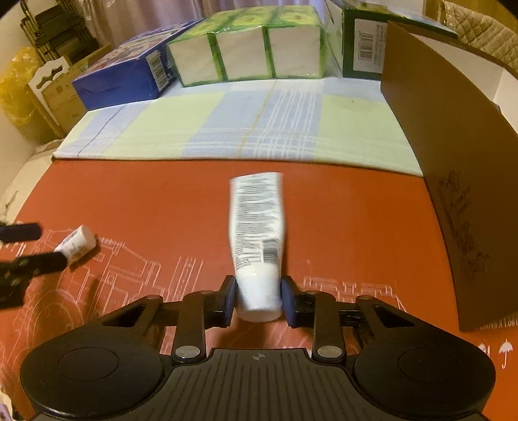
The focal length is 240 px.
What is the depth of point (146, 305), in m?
0.08
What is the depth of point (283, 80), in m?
0.33
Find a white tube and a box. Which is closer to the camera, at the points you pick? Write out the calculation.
White tube: pixel (256, 227), depth ≈ 15.9 cm
Box: pixel (135, 72), depth ≈ 32.0 cm
Depths: 15.9 < 32.0
Answer: white tube
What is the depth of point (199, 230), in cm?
20.9
